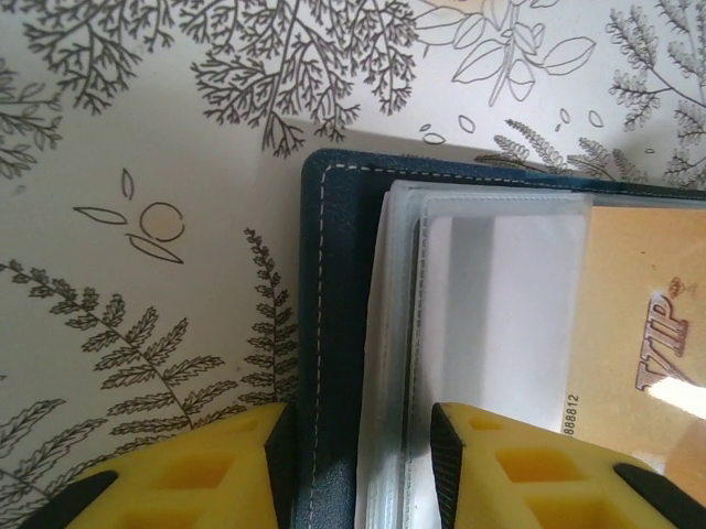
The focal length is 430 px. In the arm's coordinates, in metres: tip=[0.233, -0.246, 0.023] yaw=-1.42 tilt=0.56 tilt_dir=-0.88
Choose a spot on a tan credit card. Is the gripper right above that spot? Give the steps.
Tan credit card: pixel (635, 393)
Where the gripper would land: (365, 422)
Offset right in the picture ≈ 0.086 m
Offset up in the picture ≈ -0.011 m (as if seen from straight overhead; perspective puts the point's pixel above the landing spot)
Picture right, in the arm's axes = (cos(yaw), sin(yaw)) = (cos(-1.42), sin(-1.42)) = (0.150, -0.989)
Picture up, in the arm's axes = (-sin(yaw), cos(yaw)) = (0.989, 0.150)
Move = offset right · picture right + offset up · picture up = 0.086 · (0.150, -0.989) + (-0.011) · (0.989, 0.150) = (0.002, -0.087) m
Target = tip + move = (0.233, -0.246) + (0.002, -0.087) = (0.235, -0.333) m
Length of the move = √(0.002² + (-0.087)²) = 0.087 m
Lined up (within 0.02 m)? 0.087 ≥ 0.02, so no
